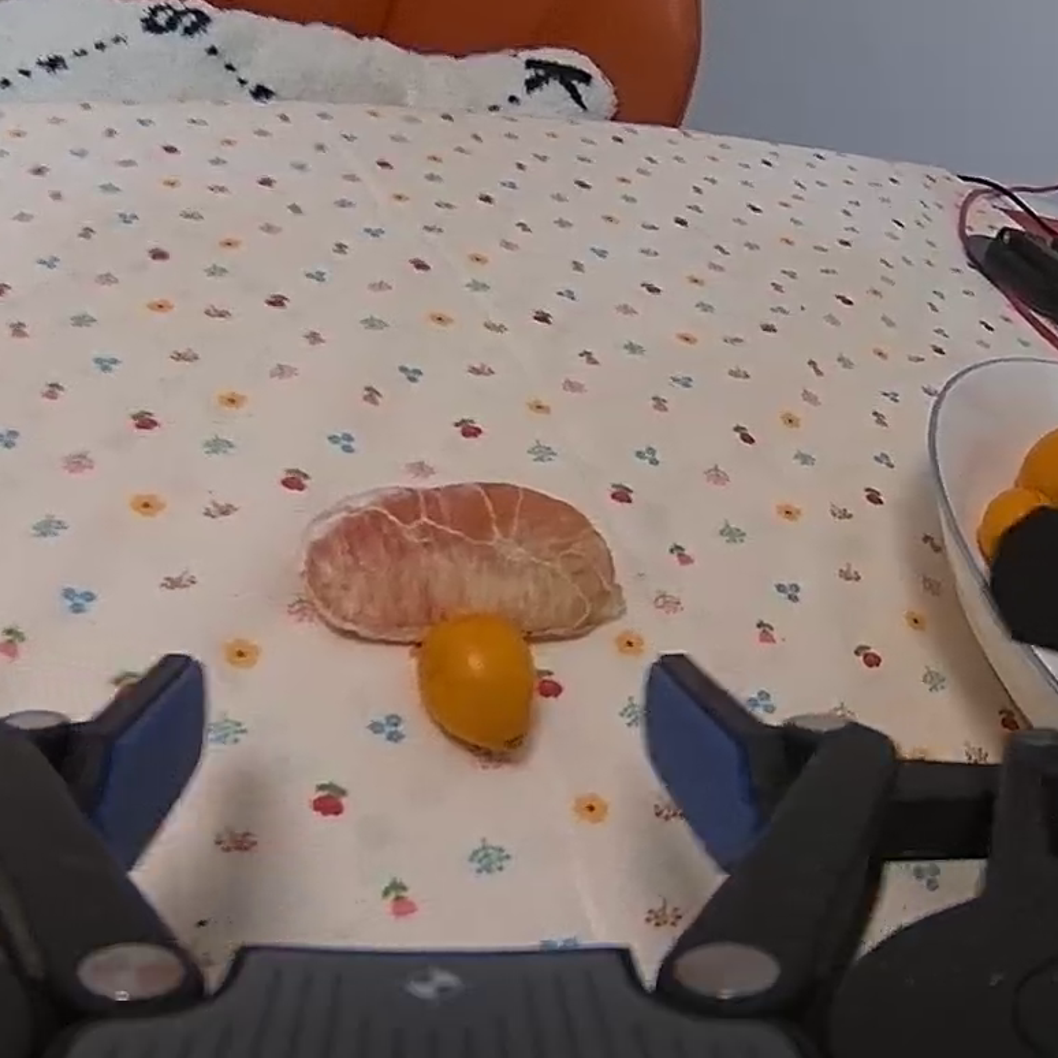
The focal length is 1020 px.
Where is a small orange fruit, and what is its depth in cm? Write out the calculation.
Pixel: (477, 663)
Opposite edges: (477, 615), (477, 748)
Span in the image = 748 - 615 = 133 px
Physical span ≈ 2.7 cm
Depth = focal length · physical span / span in the image = 1020 · 2.7 / 133 = 20.7 cm
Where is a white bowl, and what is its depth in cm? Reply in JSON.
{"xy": [993, 410], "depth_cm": 29.0}
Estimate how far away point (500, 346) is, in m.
0.32
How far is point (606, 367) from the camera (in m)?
0.32
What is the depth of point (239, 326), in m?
0.30
